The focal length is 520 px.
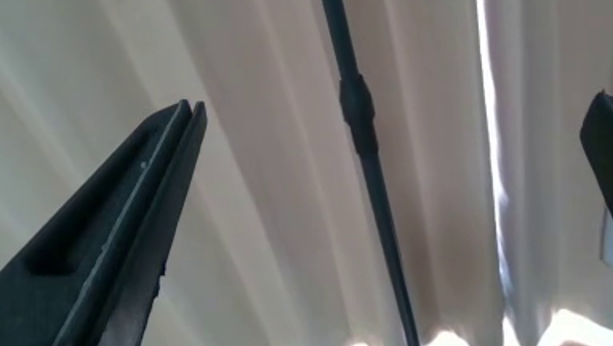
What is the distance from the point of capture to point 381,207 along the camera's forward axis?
1.986 ft

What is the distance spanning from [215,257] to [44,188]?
0.990ft

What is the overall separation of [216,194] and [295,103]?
0.701ft

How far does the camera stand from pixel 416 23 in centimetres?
65.9

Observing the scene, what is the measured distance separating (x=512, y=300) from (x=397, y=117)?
46.4cm

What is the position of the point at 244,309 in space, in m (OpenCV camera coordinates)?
(-0.123, 0.271, 1.081)

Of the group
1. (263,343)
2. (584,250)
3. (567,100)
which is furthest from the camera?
(263,343)

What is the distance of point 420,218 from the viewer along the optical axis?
3.016 ft

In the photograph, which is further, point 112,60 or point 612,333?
point 612,333

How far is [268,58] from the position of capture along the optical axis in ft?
2.29

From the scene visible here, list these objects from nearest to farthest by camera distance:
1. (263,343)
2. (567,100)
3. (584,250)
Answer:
(567,100) → (584,250) → (263,343)

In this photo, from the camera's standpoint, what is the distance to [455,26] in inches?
24.69

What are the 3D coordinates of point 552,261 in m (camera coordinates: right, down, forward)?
(0.446, 0.161, 0.925)

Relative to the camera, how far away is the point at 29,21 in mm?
670

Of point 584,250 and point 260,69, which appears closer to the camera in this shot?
point 260,69

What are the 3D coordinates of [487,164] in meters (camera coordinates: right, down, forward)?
(0.272, -0.014, 0.770)

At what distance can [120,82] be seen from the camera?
742mm

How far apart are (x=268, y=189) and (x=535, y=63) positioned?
1.416ft

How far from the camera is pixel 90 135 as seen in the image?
0.78m

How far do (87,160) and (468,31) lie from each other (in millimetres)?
574

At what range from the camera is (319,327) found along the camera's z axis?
1076 millimetres

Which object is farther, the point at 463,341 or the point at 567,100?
the point at 463,341

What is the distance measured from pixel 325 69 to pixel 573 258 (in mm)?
592
